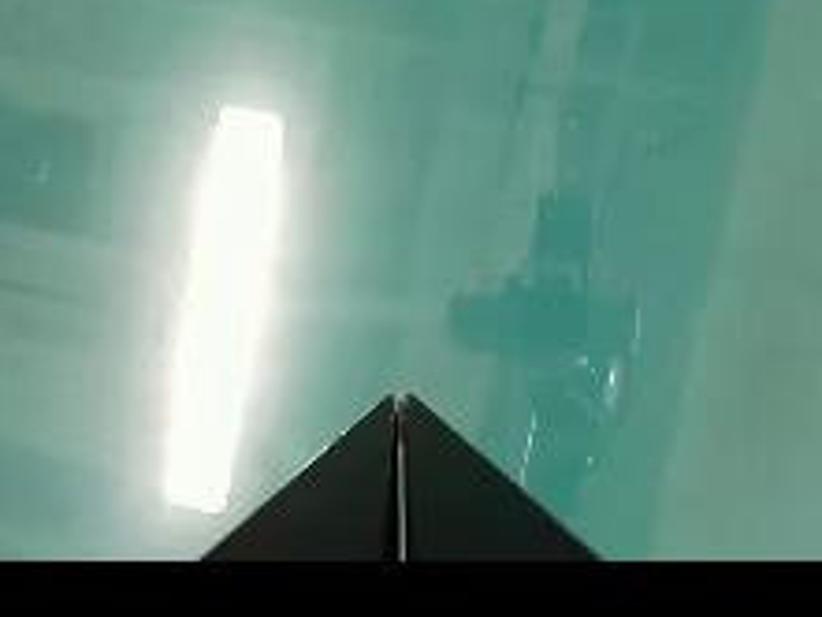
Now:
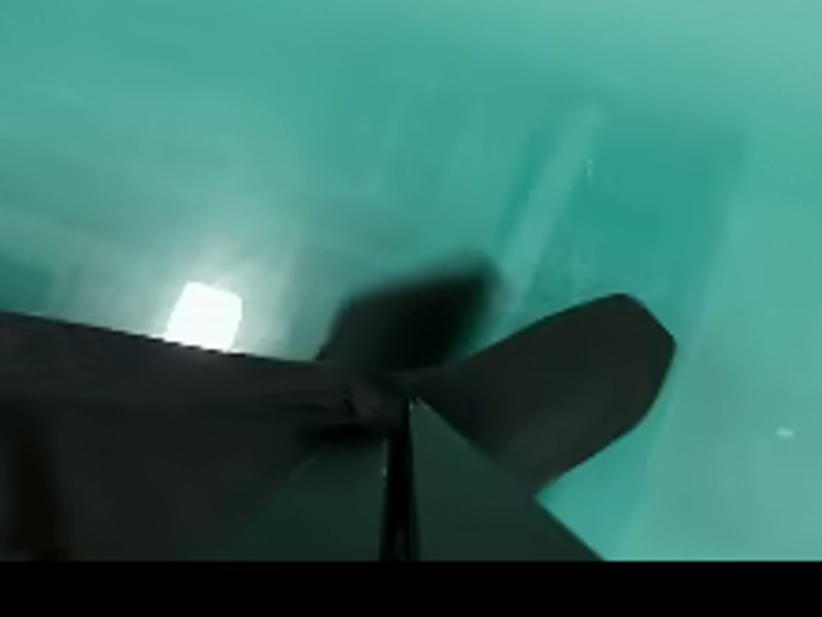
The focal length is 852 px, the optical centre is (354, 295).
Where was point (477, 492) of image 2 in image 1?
on the gripper
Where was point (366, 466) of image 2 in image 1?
on the gripper
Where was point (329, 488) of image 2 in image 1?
on the gripper
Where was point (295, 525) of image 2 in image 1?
on the gripper
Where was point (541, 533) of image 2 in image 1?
on the gripper
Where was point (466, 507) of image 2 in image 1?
on the gripper
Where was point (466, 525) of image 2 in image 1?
on the gripper
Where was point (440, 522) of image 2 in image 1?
on the gripper
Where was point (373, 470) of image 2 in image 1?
on the gripper
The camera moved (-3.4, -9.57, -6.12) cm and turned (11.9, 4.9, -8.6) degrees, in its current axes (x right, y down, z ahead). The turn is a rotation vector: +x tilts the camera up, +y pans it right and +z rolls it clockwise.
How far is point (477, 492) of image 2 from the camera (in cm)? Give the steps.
Same point in image 1: it moves with the camera, so can't triangulate
Depth ≈ 11.9 cm
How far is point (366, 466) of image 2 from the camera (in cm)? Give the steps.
Same point in image 1: it moves with the camera, so can't triangulate
Depth ≈ 12.9 cm
